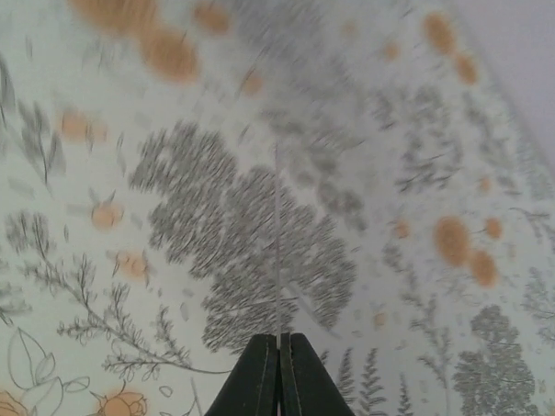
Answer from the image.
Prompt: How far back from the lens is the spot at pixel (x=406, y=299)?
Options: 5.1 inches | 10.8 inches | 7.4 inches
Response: 10.8 inches

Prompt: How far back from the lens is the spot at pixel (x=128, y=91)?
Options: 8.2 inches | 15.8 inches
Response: 8.2 inches

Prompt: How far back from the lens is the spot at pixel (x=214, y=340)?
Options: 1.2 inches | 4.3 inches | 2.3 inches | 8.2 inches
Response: 8.2 inches

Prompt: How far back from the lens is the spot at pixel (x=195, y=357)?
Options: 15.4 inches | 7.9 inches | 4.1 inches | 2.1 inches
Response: 7.9 inches

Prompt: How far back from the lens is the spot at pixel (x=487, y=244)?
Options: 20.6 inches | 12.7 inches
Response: 12.7 inches

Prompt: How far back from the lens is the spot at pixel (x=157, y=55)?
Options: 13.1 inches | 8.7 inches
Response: 8.7 inches

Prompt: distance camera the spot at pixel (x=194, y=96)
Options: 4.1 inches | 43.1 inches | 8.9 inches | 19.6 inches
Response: 8.9 inches

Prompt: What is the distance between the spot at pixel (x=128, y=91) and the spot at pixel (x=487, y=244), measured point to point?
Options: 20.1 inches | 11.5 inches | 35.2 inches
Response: 11.5 inches

